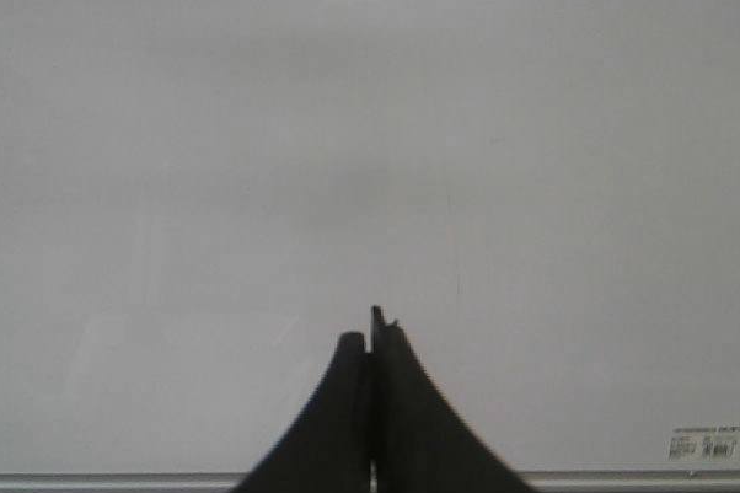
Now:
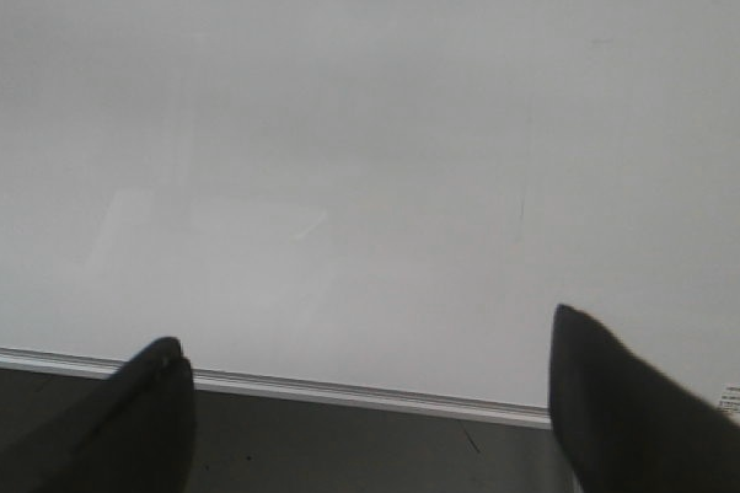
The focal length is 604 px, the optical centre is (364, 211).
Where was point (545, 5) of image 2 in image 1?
[448, 112]
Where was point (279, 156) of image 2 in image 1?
[241, 259]
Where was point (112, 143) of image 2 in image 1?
[91, 263]
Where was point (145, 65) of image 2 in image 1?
[119, 193]
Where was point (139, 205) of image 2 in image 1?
[117, 318]
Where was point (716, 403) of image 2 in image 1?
[667, 448]
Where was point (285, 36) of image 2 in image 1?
[238, 156]
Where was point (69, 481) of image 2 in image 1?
on the gripper
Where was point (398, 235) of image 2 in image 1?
[355, 318]
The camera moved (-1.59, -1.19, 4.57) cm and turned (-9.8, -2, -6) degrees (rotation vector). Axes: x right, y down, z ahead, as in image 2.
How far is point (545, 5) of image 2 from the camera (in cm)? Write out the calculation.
Match in image 1: (448, 112)
Lens distortion: small
Corrected for the turn = (448, 112) rotated by (9.8, 2, 6) degrees = (490, 12)
Disparity in x = 490 - 545 = -55 px
Pixels from centre = 490 - 364 = 126 px
Depth = (focal length × move right - pixels from centre × move ahead) / disparity = (604 × (-1.59) - 126 × 4.57) / (-55) = (-960.36 - 575.82) / (-55) = -1536.18 / (-55) = 27.9 cm
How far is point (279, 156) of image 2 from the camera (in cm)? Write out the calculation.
Match in image 1: (241, 259)
Lens distortion: small
Corrected for the turn = (241, 259) rotated by (9.8, 2, 6) degrees = (264, 144)
Disparity in x = 264 - 279 = -15 px
Pixels from centre = 264 - 364 = -100 px
Depth = (focal length × move right - pixels from centre × move ahead) / disparity = (604 × (-1.59) - (-100) × 4.57) / (-15) = (-960.36 - (-457)) / (-15) = -503.36 / (-15) = 33.6 cm
